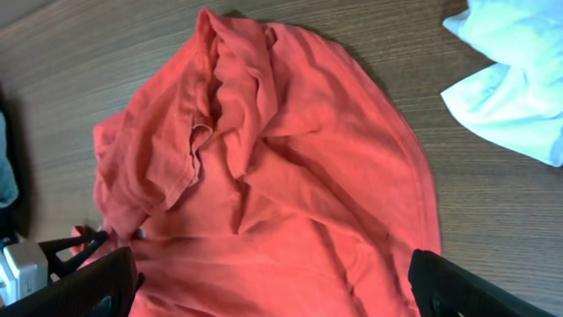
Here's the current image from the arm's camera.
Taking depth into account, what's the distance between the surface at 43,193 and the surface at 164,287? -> About 29.0 centimeters, straight-line.
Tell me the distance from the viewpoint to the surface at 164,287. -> It's 37.9 centimeters away.
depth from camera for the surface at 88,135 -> The depth is 41.7 centimeters.
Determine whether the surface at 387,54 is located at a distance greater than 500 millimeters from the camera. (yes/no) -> No.
